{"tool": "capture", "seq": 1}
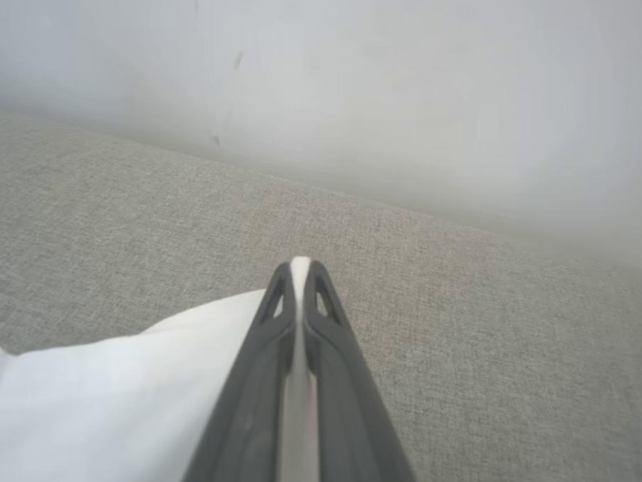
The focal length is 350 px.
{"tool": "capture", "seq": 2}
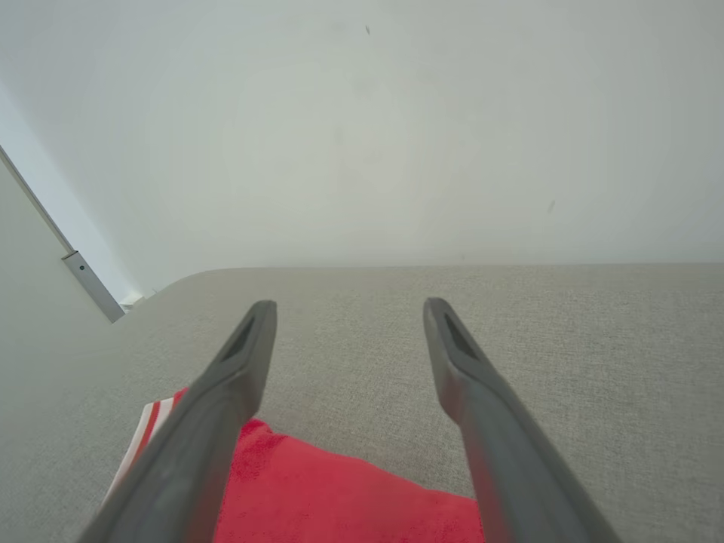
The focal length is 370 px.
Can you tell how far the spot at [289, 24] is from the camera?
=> 50.3 cm
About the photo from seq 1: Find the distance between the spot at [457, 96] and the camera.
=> 29.4 cm
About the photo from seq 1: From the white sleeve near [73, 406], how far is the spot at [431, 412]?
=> 11.7 cm
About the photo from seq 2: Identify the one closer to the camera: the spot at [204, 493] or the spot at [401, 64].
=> The spot at [204, 493]
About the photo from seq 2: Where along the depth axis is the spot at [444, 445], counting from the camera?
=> 20.3 cm
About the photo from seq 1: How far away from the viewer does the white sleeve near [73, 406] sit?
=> 10.4 cm
